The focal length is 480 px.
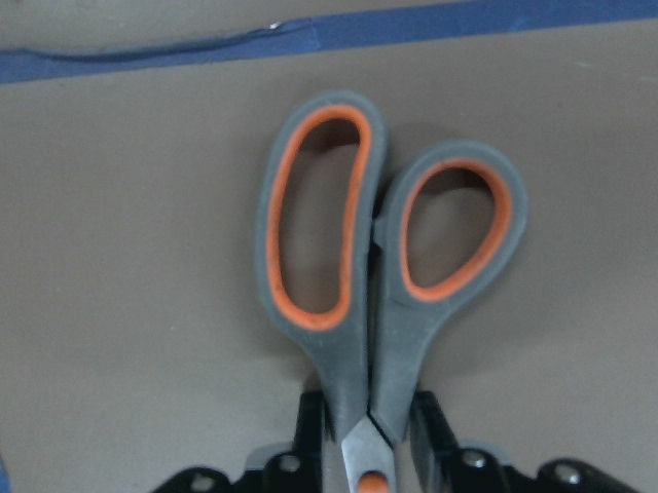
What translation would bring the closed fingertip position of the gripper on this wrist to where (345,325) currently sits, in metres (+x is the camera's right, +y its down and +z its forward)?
(-0.007, -0.035, -0.017)

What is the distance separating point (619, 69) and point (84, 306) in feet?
0.59

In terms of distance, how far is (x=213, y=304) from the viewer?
0.15 m

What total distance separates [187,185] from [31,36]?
0.06 meters

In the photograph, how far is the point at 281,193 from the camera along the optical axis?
0.14 metres

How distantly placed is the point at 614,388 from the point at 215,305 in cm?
13.2

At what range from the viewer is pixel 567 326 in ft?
0.50

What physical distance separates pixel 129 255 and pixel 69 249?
1.8 centimetres

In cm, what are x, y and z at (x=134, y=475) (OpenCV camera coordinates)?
(-6.4, 7.5, 15.6)

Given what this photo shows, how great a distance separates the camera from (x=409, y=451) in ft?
0.51

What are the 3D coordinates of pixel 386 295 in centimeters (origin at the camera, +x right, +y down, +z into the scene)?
(1.7, 1.4, 14.3)

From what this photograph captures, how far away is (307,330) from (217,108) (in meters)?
0.07

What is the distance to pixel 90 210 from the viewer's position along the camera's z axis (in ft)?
0.48

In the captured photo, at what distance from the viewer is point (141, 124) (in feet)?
0.47

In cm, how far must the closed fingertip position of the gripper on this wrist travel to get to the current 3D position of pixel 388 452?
1.4

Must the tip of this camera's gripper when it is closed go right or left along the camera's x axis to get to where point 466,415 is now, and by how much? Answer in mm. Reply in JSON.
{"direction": "right", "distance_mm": 32}

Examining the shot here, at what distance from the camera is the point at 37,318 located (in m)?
0.15

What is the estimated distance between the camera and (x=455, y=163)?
141mm

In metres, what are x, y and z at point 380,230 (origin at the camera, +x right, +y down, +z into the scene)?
(0.015, -0.005, 0.143)

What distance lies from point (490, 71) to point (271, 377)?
0.12 m

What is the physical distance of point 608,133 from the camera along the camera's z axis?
0.474 ft
